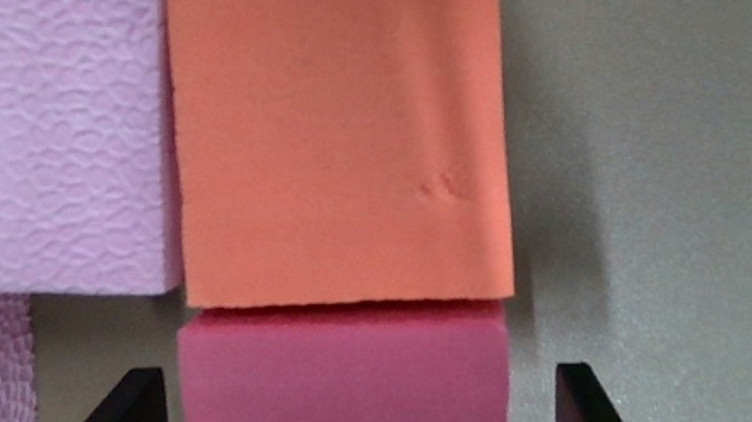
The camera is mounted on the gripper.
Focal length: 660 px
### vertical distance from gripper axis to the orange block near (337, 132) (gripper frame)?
Should be 6.5 centimeters up.

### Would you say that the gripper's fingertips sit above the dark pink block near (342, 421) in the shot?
Yes.

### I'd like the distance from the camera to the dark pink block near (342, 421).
Looks like 12.0 centimeters.

